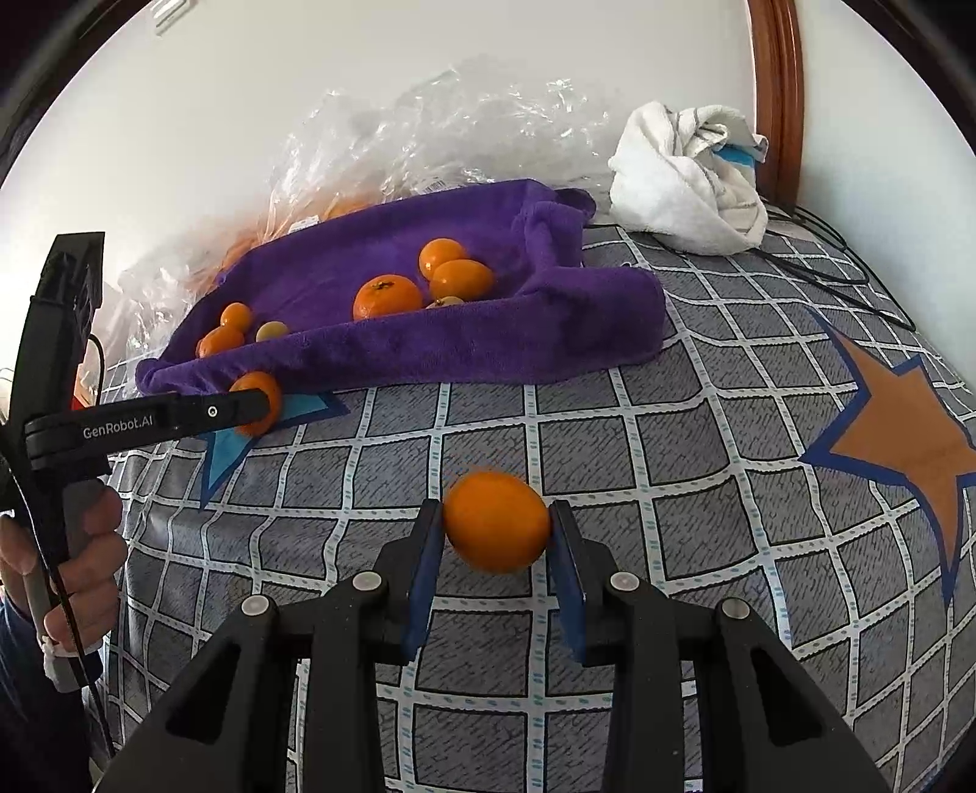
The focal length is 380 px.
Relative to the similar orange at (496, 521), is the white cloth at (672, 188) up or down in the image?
up
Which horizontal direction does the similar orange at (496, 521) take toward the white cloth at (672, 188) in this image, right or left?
right
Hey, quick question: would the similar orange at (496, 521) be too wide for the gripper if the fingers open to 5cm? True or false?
false
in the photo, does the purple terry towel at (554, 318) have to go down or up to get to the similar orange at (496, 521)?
down
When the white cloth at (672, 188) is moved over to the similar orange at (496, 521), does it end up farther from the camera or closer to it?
closer
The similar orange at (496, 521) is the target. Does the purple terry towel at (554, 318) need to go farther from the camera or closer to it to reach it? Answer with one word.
closer
